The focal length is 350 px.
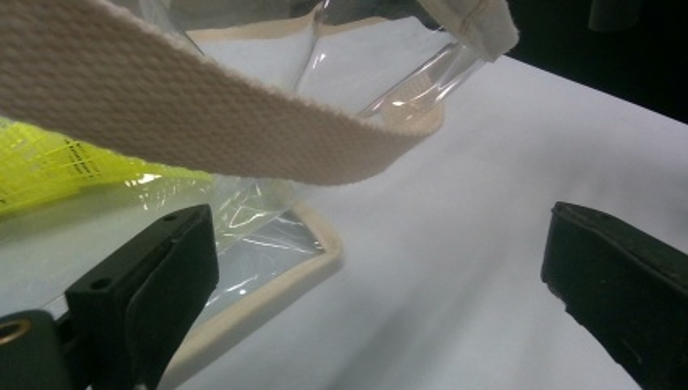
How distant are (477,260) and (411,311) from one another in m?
0.06

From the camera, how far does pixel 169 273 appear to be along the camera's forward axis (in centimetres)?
6.9

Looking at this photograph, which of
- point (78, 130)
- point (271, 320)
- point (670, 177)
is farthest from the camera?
point (670, 177)

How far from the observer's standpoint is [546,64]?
0.61 metres

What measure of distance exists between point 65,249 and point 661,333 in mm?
218

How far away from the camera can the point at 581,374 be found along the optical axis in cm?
17.0

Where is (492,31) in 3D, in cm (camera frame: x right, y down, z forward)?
(3.8, -4.2, 9.0)

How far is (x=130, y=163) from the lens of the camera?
198 millimetres

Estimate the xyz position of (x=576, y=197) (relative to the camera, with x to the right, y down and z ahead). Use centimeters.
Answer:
(19.2, 0.2, 28.9)

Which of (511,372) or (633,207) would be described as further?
(633,207)

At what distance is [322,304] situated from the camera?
0.566ft

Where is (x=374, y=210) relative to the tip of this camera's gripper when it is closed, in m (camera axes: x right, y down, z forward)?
(0.010, 0.002, 0.118)

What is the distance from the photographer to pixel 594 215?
8.0 cm

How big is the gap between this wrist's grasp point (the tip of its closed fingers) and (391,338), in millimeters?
80

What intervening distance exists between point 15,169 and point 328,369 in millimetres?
172

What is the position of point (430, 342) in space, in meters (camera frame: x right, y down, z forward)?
(0.041, 0.070, 0.168)

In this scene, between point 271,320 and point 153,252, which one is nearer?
point 153,252

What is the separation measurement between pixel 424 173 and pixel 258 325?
171 millimetres

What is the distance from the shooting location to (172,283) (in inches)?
2.79

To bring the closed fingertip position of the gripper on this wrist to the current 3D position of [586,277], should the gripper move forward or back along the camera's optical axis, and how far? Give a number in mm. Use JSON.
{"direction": "back", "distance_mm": 36}

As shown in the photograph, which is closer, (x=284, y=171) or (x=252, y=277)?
(x=284, y=171)

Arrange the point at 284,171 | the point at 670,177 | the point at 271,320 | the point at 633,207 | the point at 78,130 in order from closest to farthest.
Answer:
the point at 78,130, the point at 284,171, the point at 271,320, the point at 633,207, the point at 670,177

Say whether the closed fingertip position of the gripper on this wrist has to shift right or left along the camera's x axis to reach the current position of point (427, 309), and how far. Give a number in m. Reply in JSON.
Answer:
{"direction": "right", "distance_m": 0.033}

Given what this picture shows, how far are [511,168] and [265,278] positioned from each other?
235mm

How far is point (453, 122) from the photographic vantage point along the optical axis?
34.8 cm

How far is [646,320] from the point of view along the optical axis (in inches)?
2.54

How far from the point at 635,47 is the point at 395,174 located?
523 millimetres
